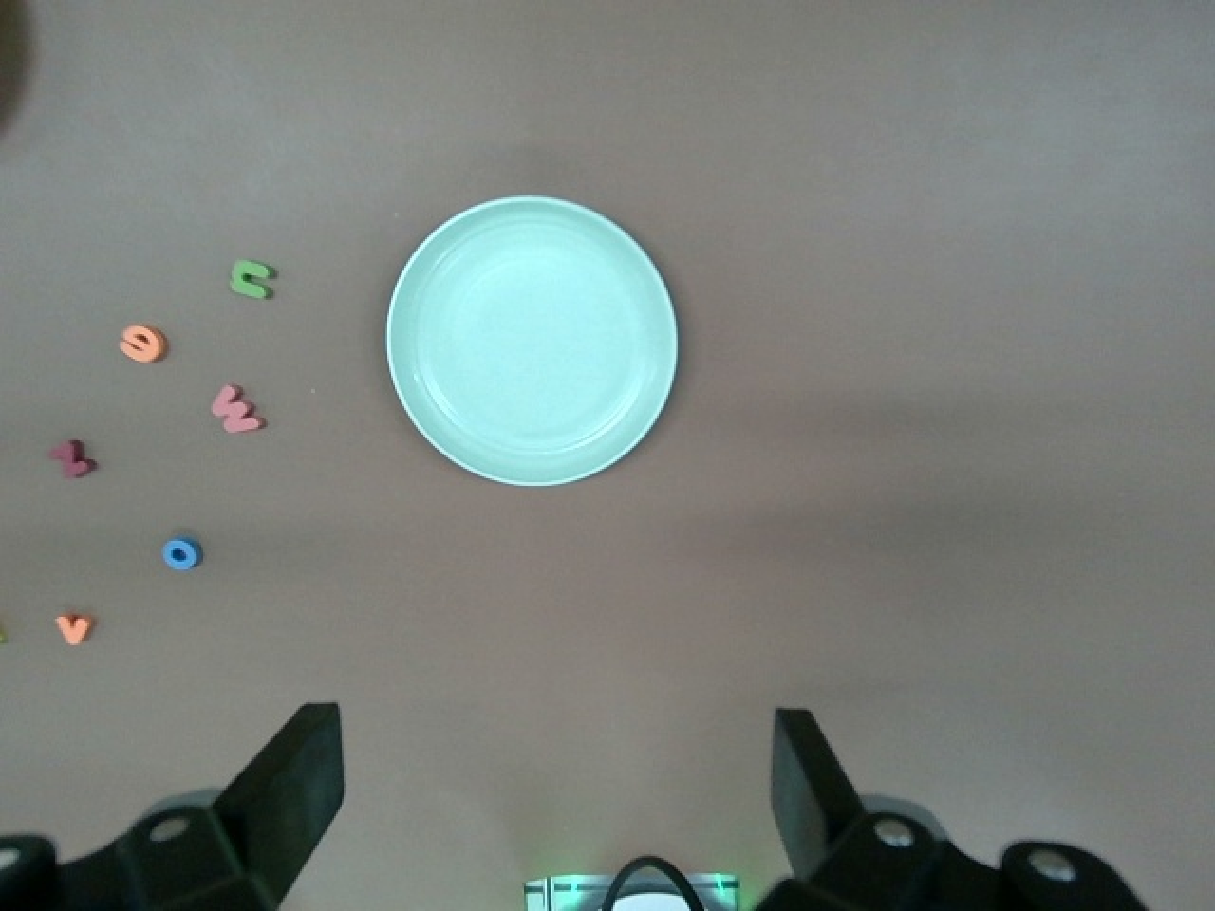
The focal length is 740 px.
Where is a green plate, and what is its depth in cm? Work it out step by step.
Position in the image: (534, 342)
Edges: (386, 341), (678, 341)
Span in pixels = 678 − 386 = 292 px
True span ≈ 19.9 cm
Distance from the camera = focal length × true span ÷ span in pixels = 740 × 19.9 ÷ 292 = 50.4 cm
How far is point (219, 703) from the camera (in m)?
0.610
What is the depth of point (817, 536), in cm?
57.5
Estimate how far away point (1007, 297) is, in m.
0.526
